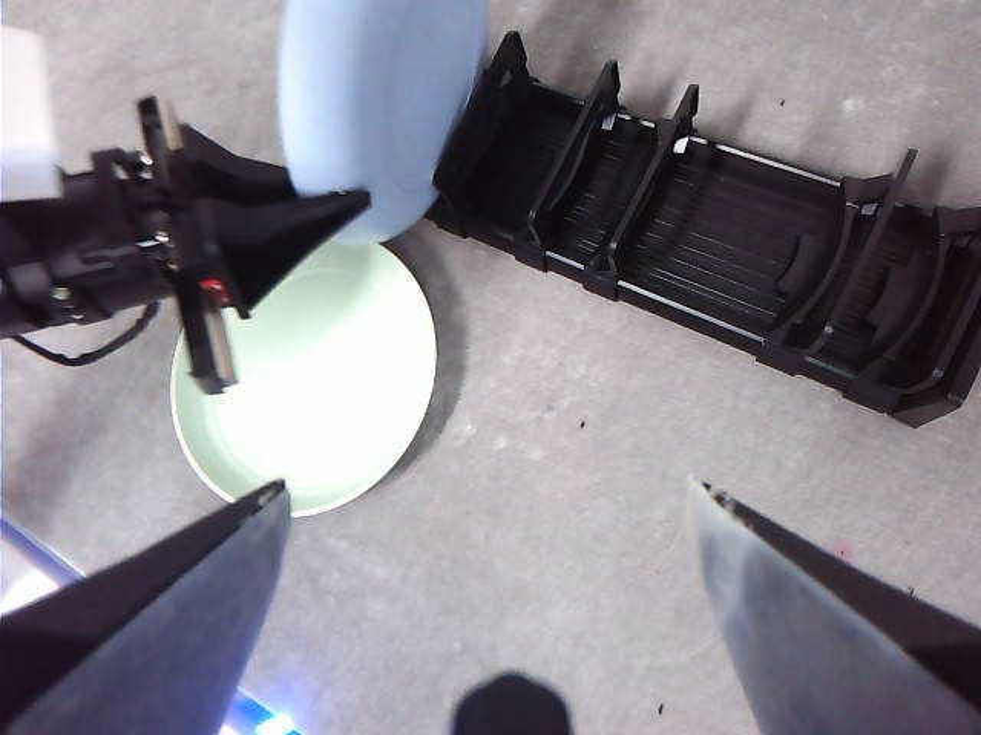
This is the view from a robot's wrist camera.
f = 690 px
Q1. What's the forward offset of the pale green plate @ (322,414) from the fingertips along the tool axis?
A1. The approach depth from the fingertips to the pale green plate @ (322,414) is about 31.9 centimeters.

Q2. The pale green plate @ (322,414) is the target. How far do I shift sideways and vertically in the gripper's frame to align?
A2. The sideways and vertical offset from the gripper's axis to the pale green plate @ (322,414) is 12.4 centimeters left and 13.3 centimeters down.

